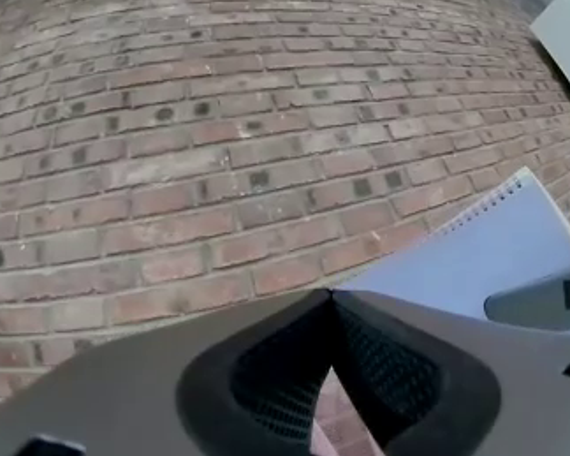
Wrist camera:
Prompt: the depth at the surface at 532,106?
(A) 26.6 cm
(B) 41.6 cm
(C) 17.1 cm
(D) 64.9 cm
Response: D

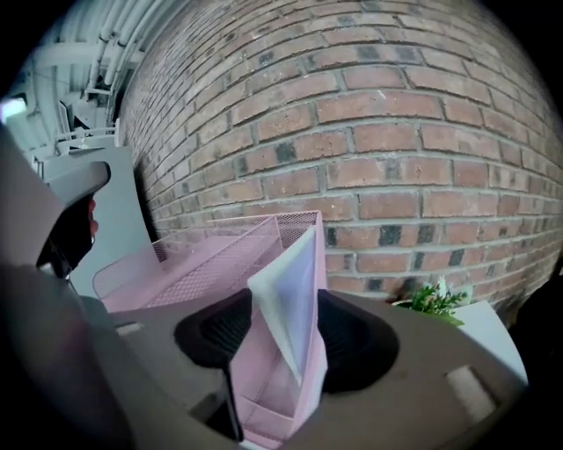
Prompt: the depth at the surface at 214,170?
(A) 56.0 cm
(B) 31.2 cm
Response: B

